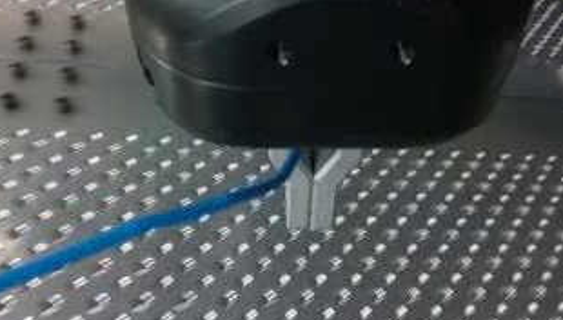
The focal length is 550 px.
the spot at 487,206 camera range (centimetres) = 36
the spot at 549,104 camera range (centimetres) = 46
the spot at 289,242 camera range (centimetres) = 30
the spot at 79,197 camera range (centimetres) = 29
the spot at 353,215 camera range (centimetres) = 33
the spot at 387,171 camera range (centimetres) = 36
